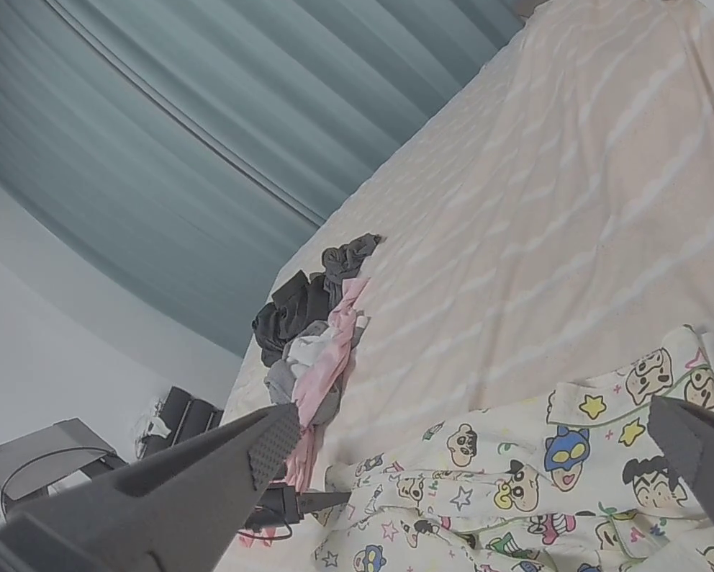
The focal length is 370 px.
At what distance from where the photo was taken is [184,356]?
111.95 inches

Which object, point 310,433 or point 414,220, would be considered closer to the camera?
point 310,433

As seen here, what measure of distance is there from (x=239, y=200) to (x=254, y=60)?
764 mm

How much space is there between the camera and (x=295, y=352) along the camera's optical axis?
802 mm

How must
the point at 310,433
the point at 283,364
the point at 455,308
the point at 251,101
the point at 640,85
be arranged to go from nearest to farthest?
1. the point at 640,85
2. the point at 455,308
3. the point at 310,433
4. the point at 283,364
5. the point at 251,101

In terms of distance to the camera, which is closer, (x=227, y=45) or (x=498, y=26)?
(x=498, y=26)

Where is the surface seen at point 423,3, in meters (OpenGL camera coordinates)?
(0.202, 1.086, -1.181)

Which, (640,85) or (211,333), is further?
(211,333)

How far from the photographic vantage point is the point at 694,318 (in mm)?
214

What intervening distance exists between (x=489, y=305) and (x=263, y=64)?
153.2 cm

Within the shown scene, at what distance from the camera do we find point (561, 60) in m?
0.466

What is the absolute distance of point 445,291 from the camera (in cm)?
57.6

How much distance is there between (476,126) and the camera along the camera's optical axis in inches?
32.02

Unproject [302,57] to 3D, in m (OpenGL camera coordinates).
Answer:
(-0.276, 0.942, -1.425)

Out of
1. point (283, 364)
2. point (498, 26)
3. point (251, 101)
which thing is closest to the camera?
point (283, 364)

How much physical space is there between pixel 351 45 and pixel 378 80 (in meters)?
0.188

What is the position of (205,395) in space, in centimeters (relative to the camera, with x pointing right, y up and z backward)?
(-114.4, -81.6, -281.1)

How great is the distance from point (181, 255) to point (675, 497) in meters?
2.637

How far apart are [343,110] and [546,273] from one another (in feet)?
4.672

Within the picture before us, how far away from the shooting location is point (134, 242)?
94.87 inches

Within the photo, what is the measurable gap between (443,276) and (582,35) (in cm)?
44.9

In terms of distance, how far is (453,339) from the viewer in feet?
1.621

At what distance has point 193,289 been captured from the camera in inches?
103.48
